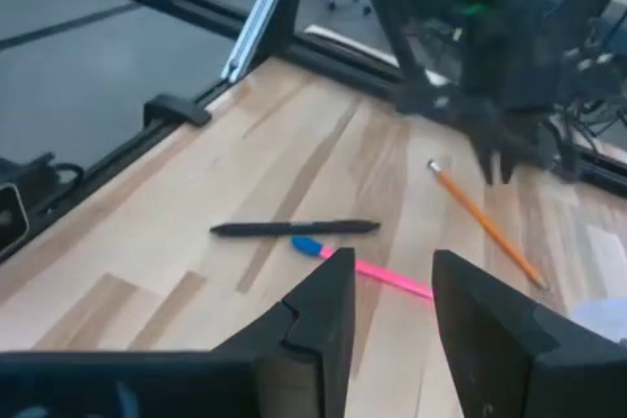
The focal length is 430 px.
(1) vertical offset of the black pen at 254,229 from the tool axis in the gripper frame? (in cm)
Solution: Shift 8.8 cm down.
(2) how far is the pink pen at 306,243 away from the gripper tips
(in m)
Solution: roughly 0.234 m
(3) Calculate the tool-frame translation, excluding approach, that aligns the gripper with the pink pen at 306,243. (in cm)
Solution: Go 4.9 cm left and 10.0 cm down.
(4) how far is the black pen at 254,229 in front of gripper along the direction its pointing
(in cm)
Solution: Still 20.7 cm.
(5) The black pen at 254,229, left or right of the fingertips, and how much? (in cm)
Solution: Best guess: 9.0 cm left.
